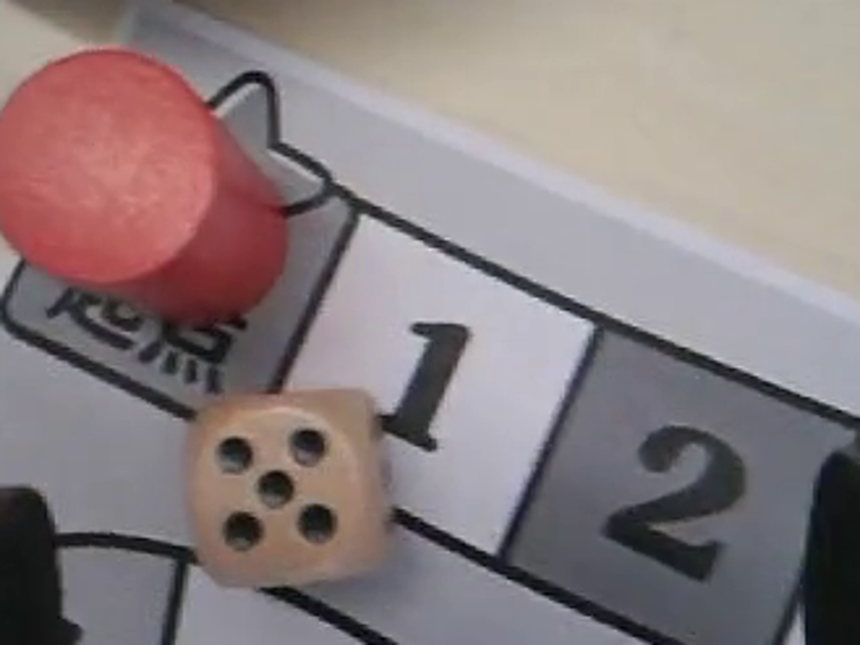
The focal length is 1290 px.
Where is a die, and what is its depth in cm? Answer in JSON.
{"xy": [286, 471], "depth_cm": 19.5}
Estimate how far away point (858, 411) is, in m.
0.217
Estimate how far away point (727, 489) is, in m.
0.217
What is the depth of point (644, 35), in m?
0.231
